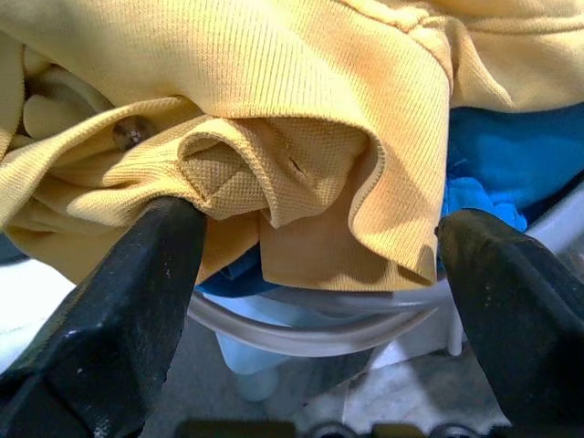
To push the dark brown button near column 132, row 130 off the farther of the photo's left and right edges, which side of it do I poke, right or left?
Left

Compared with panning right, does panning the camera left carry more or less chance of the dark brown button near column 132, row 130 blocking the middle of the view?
More

